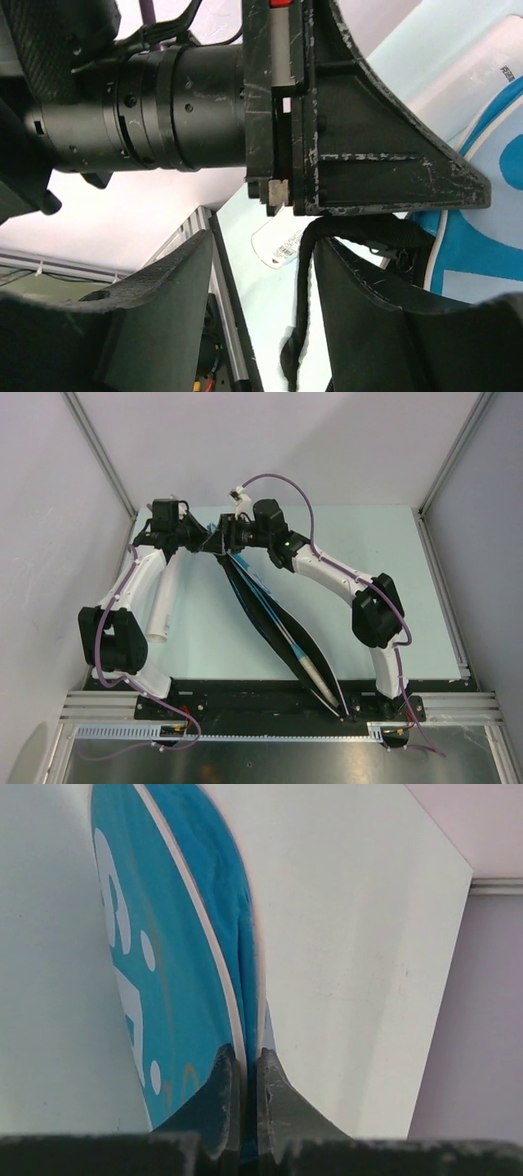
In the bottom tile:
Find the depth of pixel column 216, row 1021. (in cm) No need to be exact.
14 centimeters

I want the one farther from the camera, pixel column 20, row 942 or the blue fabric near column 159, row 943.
pixel column 20, row 942

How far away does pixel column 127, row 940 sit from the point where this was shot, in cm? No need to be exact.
21 centimeters

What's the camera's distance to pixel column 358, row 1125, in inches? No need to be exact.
26 inches

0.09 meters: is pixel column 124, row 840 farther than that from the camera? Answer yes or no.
yes

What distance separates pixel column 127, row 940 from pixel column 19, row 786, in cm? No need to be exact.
14 centimeters

